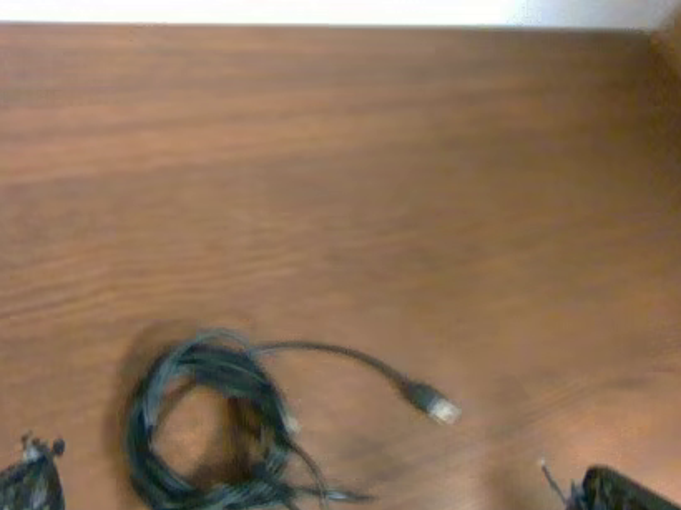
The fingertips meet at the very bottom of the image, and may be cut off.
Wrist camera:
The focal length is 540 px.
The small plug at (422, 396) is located 28 cm from the end effector's fingertips.
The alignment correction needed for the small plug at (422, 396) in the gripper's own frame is 6 cm to the right and 15 cm down.
